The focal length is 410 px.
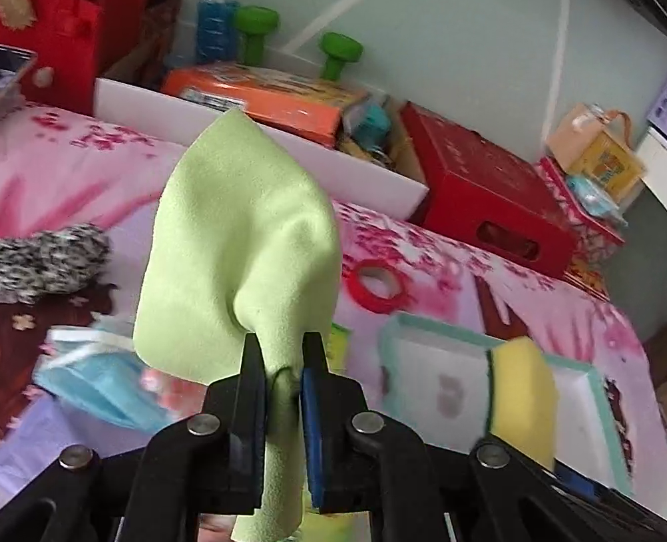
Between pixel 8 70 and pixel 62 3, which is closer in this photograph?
pixel 8 70

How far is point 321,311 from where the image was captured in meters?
0.13

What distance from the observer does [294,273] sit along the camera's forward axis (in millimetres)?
126

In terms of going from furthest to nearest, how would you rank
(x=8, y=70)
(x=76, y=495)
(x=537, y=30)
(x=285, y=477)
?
(x=537, y=30), (x=8, y=70), (x=285, y=477), (x=76, y=495)

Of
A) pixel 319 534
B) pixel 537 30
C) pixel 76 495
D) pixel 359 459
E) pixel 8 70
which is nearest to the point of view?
pixel 76 495

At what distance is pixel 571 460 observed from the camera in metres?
0.34

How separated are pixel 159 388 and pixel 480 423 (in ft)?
0.87

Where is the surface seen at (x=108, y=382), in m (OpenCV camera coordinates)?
(-0.109, 0.058, 0.176)

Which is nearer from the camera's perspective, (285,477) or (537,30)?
(285,477)

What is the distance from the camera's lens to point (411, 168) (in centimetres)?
53.9

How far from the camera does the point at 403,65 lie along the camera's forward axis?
667 mm

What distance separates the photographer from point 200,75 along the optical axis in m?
0.45

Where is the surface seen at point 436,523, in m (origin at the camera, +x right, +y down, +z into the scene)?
(0.017, 0.039, 0.054)

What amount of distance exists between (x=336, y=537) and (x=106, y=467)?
0.18m

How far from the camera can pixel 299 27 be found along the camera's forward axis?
1.995 ft

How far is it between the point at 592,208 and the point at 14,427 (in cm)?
86.4

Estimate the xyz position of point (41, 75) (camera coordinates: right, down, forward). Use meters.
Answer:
(-0.336, -0.227, 0.348)

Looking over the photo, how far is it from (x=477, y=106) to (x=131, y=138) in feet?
2.10

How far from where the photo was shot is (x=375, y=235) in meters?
0.43

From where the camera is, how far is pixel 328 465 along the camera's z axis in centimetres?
7.3

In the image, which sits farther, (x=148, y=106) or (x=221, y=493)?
(x=148, y=106)

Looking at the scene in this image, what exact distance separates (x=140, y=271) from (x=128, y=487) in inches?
9.49

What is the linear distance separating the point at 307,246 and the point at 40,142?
0.34 metres
